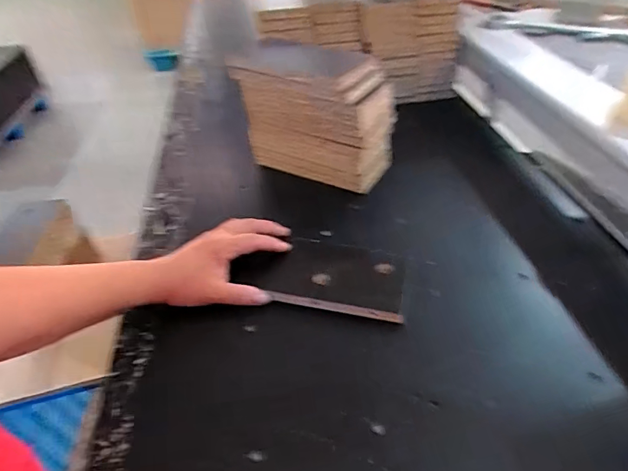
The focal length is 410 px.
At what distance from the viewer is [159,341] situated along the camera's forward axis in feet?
1.456

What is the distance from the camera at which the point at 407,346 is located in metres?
0.420

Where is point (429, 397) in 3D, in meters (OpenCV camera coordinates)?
(0.107, 0.150, 0.374)

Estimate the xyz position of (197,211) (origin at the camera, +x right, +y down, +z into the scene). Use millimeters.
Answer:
(-177, -37, 645)

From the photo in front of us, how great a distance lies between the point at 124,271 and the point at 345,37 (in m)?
0.594

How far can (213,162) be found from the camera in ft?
2.366

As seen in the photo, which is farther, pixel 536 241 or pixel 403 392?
pixel 536 241

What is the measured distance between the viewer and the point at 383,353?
0.412 metres

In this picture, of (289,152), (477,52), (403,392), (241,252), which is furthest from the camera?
(477,52)

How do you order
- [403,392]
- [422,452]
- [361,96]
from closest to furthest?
1. [422,452]
2. [403,392]
3. [361,96]

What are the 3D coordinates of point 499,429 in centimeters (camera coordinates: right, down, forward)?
(16.1, 16.8, 34.6)

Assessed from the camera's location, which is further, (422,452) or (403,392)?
(403,392)

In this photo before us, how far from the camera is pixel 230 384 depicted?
1.313ft

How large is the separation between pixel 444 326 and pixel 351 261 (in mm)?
128

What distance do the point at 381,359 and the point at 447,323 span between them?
0.088m

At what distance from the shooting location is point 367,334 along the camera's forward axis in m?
0.432

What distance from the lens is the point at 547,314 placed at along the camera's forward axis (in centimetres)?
43.2

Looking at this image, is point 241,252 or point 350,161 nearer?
point 241,252

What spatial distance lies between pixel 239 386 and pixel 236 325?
0.075 m

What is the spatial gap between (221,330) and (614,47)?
886 mm

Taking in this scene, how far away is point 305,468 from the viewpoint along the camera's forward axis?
1.109 feet

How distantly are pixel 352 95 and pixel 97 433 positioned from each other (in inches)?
17.99

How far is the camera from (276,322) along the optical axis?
0.451 metres
